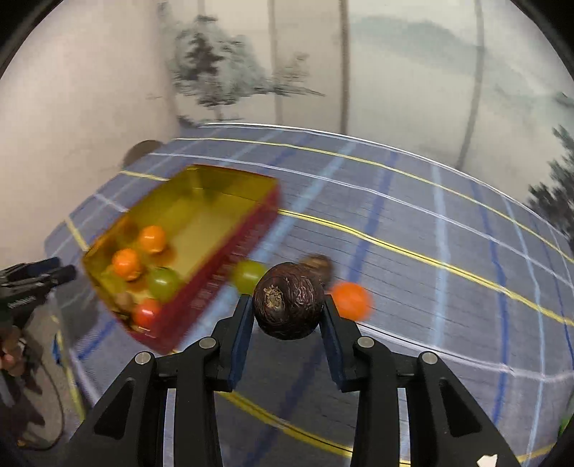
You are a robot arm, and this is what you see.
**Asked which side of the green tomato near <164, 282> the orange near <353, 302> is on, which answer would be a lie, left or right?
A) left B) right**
A)

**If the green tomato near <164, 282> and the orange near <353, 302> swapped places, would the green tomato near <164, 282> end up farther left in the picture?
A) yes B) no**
B)

